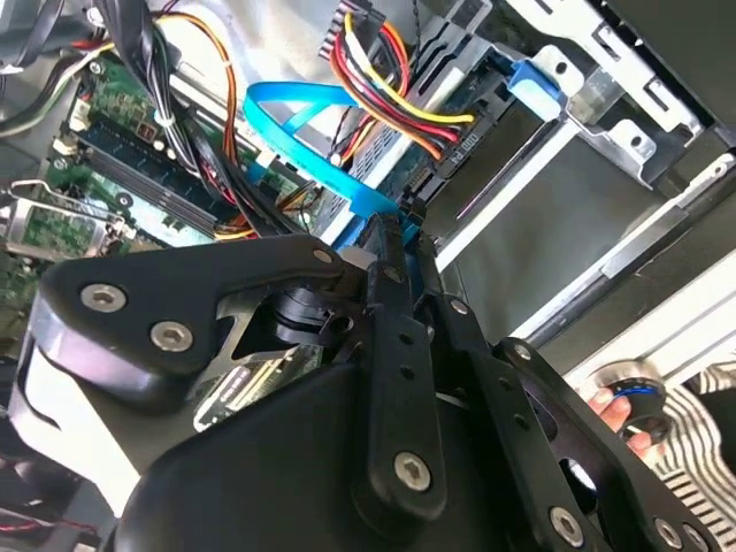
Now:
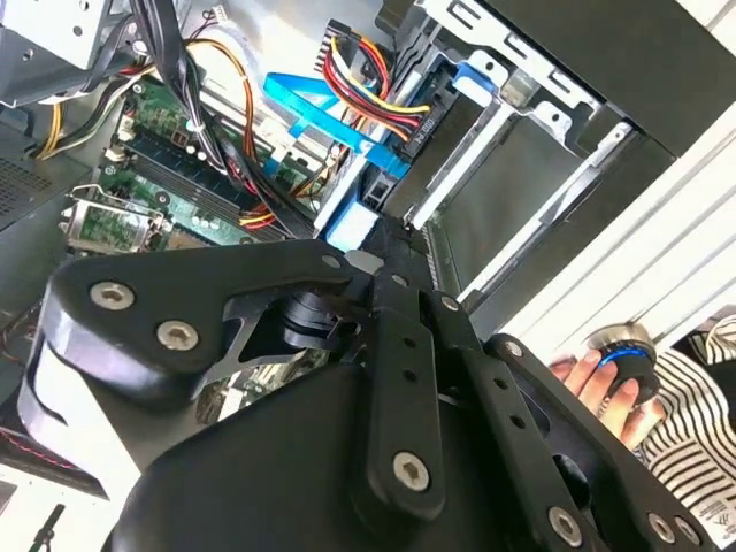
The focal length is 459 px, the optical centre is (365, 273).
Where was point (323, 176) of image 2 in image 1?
[318, 187]
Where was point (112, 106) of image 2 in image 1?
[63, 87]
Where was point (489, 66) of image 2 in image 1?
[560, 67]
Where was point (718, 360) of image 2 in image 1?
[711, 390]
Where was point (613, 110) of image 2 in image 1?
[720, 138]
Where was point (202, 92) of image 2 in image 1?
[175, 77]
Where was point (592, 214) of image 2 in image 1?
[671, 267]
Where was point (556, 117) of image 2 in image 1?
[636, 141]
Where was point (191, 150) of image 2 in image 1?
[159, 146]
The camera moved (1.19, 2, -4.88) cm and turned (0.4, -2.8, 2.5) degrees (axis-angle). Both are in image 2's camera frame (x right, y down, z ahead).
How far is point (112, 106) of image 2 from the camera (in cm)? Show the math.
Match in image 1: (63, 87)
Lens distortion: small
With the camera's turn undone = (63, 87) rotated by (-0.4, 2.8, -2.5) degrees = (88, 109)
Parallax in x = 88 − 112 = -24 px
Pixels from centre = 88 − 365 = -277 px
Depth = (focal length × move right − pixels from centre × move ahead) / parallax = (459 × 1.19 − (-277) × (-4.88)) / (-24) = (546.21 − 1351.76) / (-24) = -805.55 / (-24) = 33.6 cm
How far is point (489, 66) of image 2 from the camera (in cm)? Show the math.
Match in image 1: (560, 67)
Lens distortion: small
With the camera's turn undone = (560, 67) rotated by (-0.4, 2.8, -2.5) degrees = (577, 57)
Parallax in x = 577 − 489 = 88 px
Pixels from centre = 577 − 365 = 212 px
Depth = (focal length × move right − pixels from centre × move ahead) / parallax = (459 × 1.19 − 212 × (-4.88)) / 88 = (546.21 − (-1034.56)) / 88 = 1580.77 / 88 = 18.0 cm
